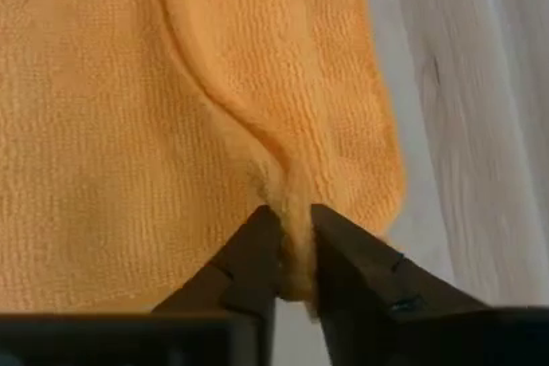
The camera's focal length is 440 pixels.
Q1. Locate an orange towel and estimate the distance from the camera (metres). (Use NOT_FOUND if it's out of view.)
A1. (155, 103), 0.134 m

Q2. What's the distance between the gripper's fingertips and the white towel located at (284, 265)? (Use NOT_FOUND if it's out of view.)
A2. NOT_FOUND

